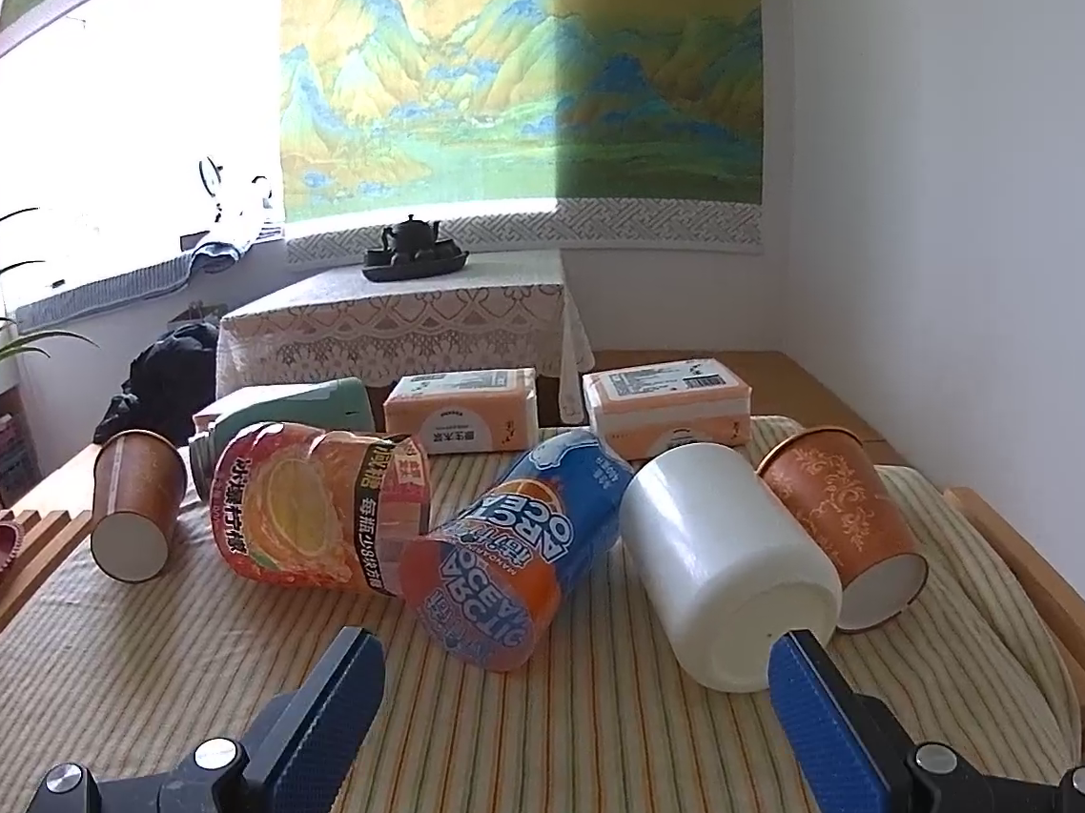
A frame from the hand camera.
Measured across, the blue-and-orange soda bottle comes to 56 mm.
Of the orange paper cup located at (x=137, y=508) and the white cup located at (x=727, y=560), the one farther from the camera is the orange paper cup.
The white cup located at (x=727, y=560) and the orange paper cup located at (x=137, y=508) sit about 318 mm from each other.
